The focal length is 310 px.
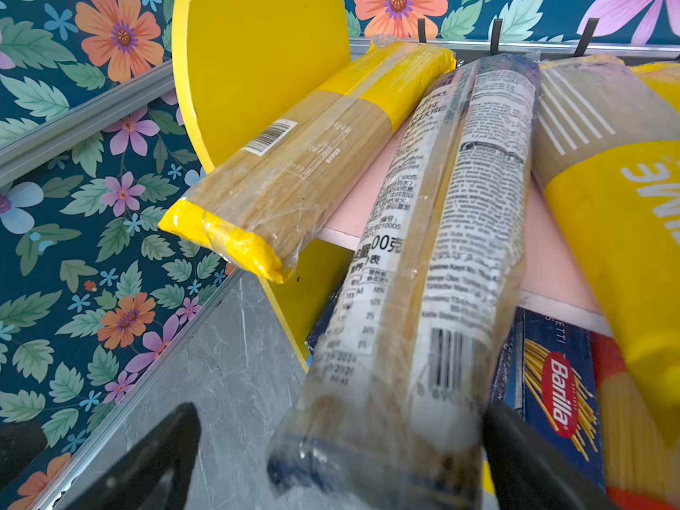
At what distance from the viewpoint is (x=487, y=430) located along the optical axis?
0.304 feet

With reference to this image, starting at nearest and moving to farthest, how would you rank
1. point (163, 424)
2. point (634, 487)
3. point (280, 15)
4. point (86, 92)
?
1. point (163, 424)
2. point (280, 15)
3. point (634, 487)
4. point (86, 92)

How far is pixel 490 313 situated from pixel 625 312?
0.190 ft

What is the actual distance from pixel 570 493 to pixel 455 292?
56mm

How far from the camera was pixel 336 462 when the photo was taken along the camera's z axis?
80mm

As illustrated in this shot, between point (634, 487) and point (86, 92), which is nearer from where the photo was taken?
point (634, 487)

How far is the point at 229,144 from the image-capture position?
20.3cm

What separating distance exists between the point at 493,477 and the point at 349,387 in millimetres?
46

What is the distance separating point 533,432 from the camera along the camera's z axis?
0.081 m

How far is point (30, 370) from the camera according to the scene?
0.480 m

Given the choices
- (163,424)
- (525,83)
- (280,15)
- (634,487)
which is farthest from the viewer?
(634,487)

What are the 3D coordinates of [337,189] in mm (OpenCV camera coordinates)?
(-1, -37, 186)

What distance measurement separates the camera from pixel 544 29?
327mm

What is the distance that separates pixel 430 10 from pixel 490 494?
1.859 feet

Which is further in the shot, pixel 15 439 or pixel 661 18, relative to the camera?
pixel 661 18

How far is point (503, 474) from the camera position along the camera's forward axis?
0.085 m

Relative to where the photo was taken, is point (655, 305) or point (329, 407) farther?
point (655, 305)

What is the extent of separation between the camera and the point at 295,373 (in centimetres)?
56.2

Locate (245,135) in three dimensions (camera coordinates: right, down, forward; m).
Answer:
(-0.066, -0.079, 0.214)

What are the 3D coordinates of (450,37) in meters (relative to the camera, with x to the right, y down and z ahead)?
(0.136, -0.254, 0.374)

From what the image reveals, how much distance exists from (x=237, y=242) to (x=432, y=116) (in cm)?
13.0

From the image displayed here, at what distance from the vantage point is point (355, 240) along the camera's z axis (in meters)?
0.181

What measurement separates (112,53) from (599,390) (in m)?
0.734
